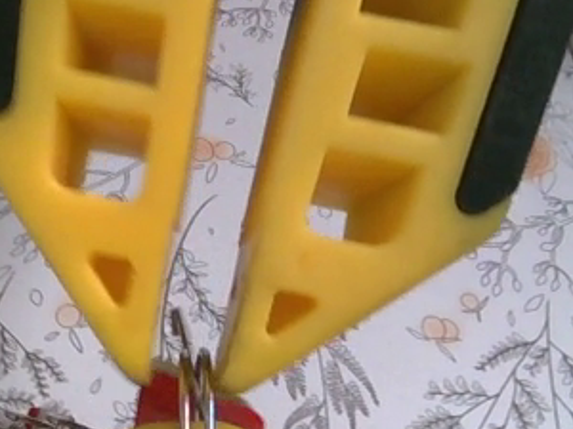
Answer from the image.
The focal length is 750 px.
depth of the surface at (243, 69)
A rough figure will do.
35 cm.
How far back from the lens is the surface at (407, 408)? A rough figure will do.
26 cm.
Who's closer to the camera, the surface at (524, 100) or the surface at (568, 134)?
The surface at (524, 100).
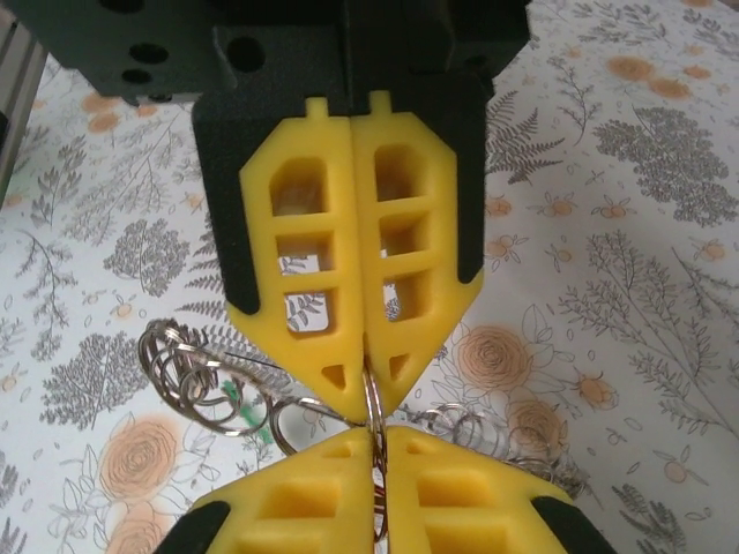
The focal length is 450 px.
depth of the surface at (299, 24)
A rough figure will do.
8 cm.
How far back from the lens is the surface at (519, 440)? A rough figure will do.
22 cm.
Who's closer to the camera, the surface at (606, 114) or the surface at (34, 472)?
The surface at (34, 472).
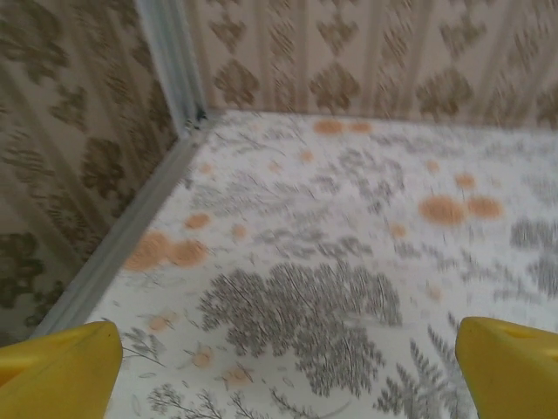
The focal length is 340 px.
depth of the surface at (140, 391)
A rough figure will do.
23 cm.
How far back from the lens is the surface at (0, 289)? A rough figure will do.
28 cm.
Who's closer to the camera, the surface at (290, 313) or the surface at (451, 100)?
The surface at (290, 313).
